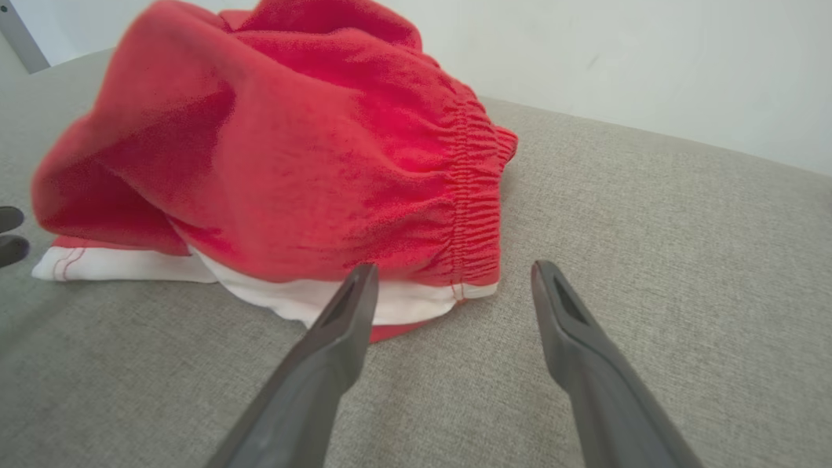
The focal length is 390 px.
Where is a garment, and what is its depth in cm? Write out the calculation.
Pixel: (281, 156)
Endpoints: (94, 105), (499, 179)
Size in the image = √((499 − 94)² + (179 − 105)²) = 412 px
Actual size ≈ 12.0 cm
Distance = focal length × actual size ÷ size in the image = 390 × 12.0 ÷ 412 = 11.4 cm
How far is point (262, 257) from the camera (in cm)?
13.0
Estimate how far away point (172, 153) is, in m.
0.116
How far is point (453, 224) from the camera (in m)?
0.134
